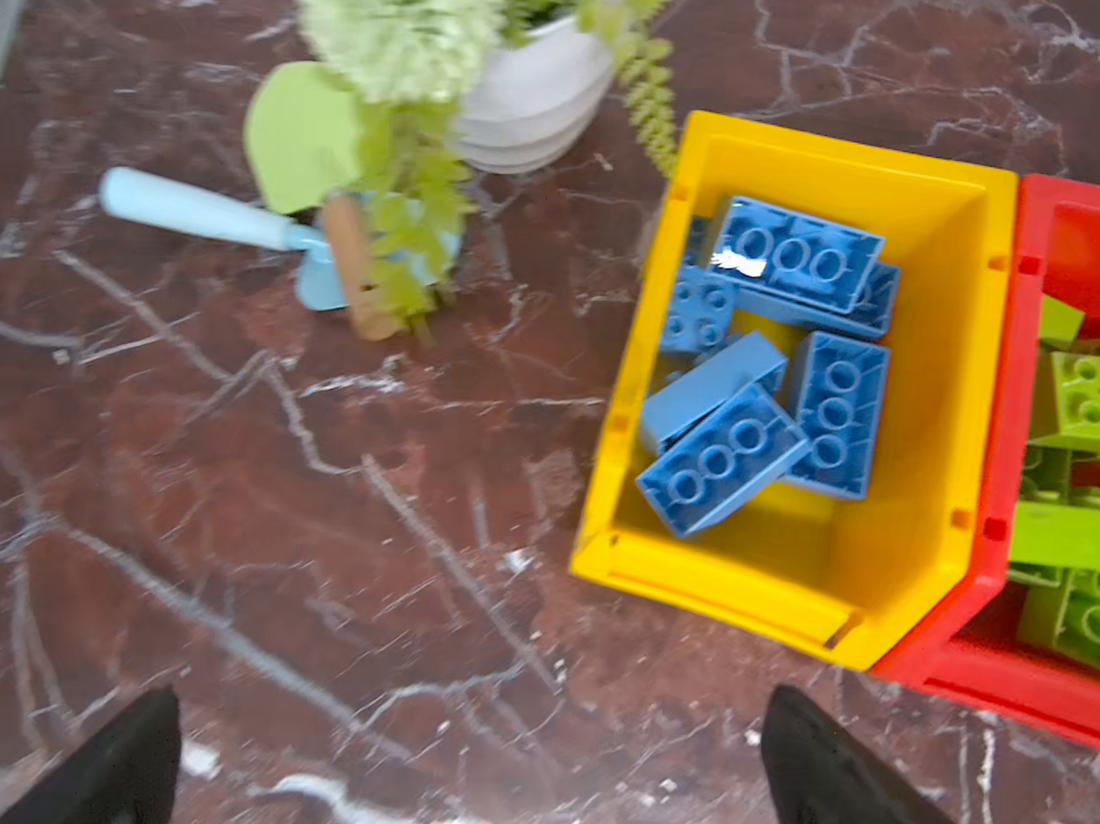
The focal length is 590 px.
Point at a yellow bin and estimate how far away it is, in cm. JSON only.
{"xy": [850, 586], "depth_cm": 24.5}
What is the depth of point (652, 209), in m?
0.314
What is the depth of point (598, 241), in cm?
31.4
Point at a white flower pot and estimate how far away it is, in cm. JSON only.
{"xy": [528, 111], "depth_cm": 25.4}
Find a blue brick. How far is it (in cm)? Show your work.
Position in the image: (738, 451)
Edges: (659, 515), (785, 412)
Size in the image = √((785 − 659)² + (515 − 412)²) = 163 px
Actual size ≈ 6.5 cm
Distance from the camera = focal length × actual size ÷ size in the image = 590 × 6.5 ÷ 163 = 23.5 cm
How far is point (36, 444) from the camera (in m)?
0.333
